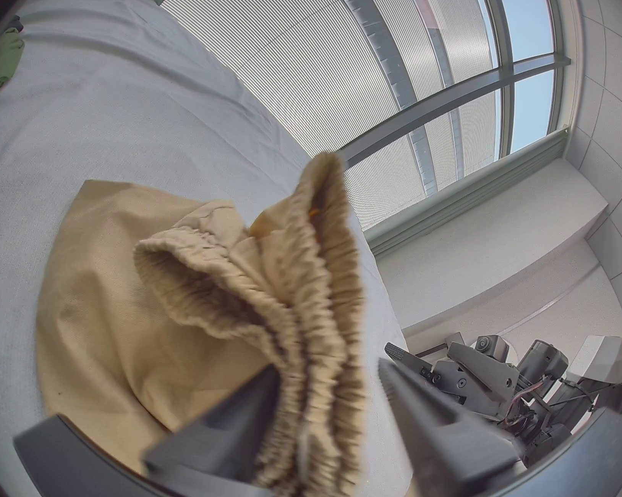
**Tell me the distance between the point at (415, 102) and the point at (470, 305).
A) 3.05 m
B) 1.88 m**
B)

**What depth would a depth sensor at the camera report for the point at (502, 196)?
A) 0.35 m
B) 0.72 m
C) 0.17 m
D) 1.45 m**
D)

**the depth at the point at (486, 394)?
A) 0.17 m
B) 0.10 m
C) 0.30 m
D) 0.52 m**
B)

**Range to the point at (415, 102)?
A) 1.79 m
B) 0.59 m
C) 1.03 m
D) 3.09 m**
C)

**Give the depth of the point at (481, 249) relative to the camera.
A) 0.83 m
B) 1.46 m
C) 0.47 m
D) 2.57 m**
B)

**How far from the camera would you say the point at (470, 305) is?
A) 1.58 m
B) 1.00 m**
A)

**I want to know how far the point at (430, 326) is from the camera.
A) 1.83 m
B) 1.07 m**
A)

